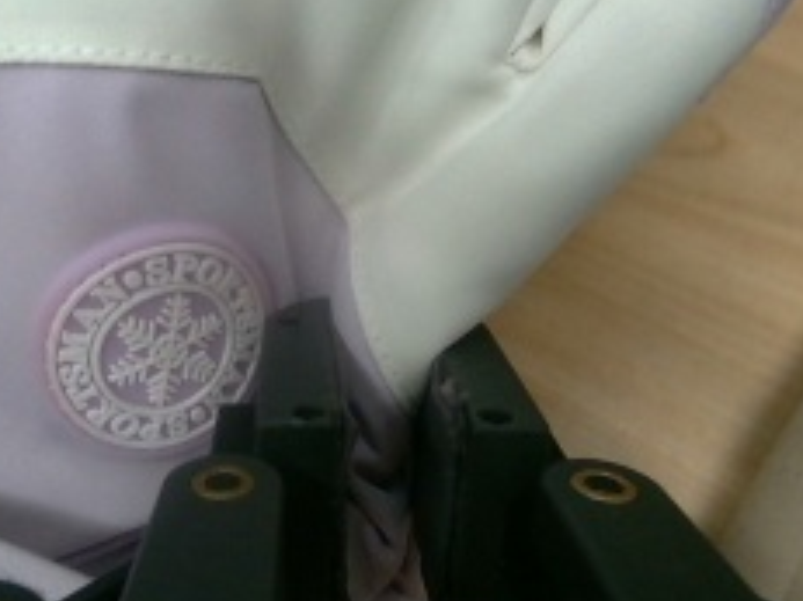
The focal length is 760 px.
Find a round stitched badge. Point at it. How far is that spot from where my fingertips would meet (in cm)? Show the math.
Where the fingertips would meet: at (354, 376), depth ≈ 11.2 cm
Round stitched badge: at (158, 321), depth ≈ 8.6 cm
Forward = object depth - fingertip depth = 8.6 - 11.2 = -2.6 cm
Right of the fingertips ≈ -2.4 cm
Down from the fingertips ≈ -0.8 cm
Distance = sqrt(forward^2 + right^2 + down^2) = sqrt((-2.6)^2 + (-2.4)^2 + (-0.8)^2) = 3.6 cm
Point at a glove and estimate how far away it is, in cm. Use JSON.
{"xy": [133, 130], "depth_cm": 7.9}
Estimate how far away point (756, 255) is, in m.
0.151
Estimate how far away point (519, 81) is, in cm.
8.4
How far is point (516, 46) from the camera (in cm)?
8.4
